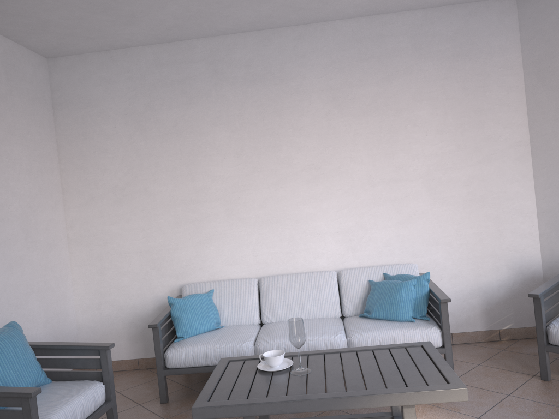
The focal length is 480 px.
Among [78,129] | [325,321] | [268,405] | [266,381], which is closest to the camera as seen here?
[268,405]

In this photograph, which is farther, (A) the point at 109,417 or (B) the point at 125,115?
(B) the point at 125,115

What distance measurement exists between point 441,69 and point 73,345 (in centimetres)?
355

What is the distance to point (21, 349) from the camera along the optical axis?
287cm

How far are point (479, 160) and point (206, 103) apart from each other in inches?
95.0

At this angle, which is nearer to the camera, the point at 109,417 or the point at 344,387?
the point at 344,387

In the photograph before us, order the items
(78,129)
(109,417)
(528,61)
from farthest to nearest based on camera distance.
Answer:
(78,129) > (528,61) > (109,417)

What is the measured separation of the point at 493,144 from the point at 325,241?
165 centimetres

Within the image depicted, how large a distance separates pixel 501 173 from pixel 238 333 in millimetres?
2576

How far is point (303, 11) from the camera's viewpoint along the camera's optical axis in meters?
3.93

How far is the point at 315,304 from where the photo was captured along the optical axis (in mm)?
3964

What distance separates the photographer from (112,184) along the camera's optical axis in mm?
4381

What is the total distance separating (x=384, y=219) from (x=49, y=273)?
9.48 ft

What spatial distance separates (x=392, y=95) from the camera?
13.7ft

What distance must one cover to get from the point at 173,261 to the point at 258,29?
218 centimetres

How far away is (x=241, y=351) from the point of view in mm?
3501

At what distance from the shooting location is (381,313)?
3.64 metres

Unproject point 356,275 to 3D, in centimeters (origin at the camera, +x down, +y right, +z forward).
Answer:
(55, 64, 402)

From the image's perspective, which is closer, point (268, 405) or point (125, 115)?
point (268, 405)

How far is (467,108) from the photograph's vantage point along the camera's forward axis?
413cm

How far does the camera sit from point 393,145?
13.7 feet

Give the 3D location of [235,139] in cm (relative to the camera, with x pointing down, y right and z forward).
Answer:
(-62, -39, 429)

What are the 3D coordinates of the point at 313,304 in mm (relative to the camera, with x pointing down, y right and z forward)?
(776, 275, 3966)
